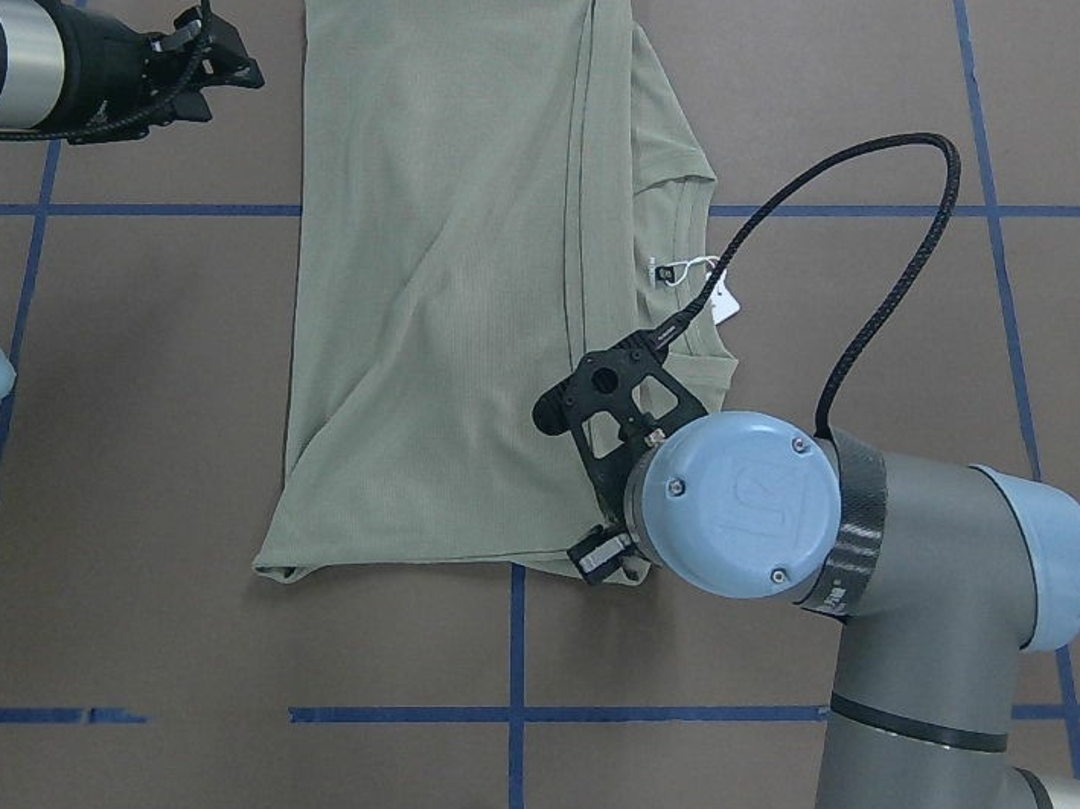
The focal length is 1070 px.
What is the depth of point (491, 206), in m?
0.883
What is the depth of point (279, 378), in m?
0.848
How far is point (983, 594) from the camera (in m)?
0.449
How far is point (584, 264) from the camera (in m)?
0.872
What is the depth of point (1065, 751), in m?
0.756
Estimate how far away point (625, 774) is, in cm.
74.4
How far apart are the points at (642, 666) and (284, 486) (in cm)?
29.5
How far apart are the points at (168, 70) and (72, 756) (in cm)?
47.4
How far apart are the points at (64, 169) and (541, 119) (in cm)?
40.7
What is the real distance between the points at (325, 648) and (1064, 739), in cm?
53.2
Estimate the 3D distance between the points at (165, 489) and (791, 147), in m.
0.589
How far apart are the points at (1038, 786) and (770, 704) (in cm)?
31.6
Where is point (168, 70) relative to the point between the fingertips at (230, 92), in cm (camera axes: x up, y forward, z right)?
-1.2, -10.9, -0.7
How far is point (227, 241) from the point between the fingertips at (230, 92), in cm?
15.5
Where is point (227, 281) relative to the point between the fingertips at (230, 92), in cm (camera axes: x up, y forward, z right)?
-13.2, 9.7, -3.1
